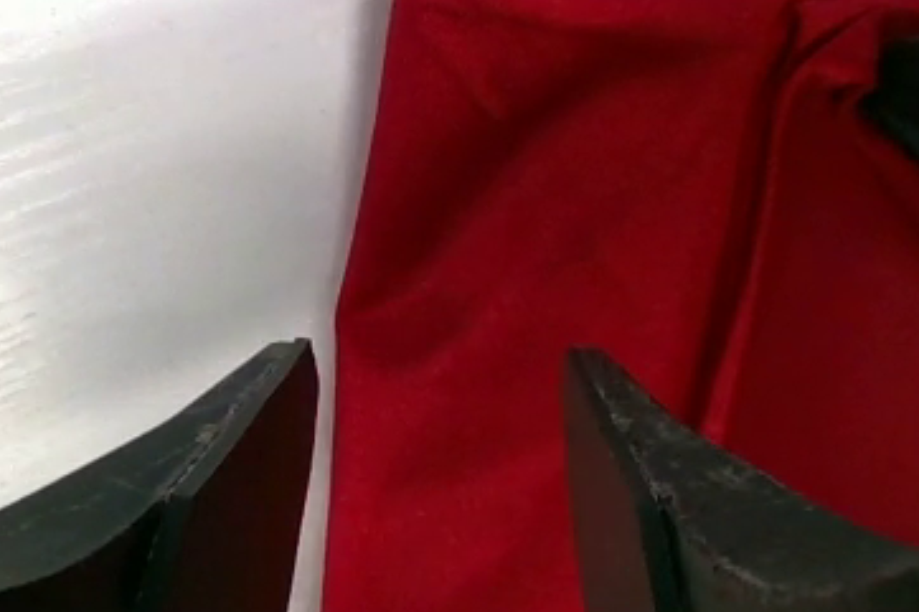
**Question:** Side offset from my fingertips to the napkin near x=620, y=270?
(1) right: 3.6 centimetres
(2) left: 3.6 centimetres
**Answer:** 1

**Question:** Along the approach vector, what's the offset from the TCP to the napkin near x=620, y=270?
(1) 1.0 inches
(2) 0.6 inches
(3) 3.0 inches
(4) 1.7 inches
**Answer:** 4

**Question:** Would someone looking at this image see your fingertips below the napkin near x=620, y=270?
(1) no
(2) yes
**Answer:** 2

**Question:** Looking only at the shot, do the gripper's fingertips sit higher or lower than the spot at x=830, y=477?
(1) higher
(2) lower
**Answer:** 1

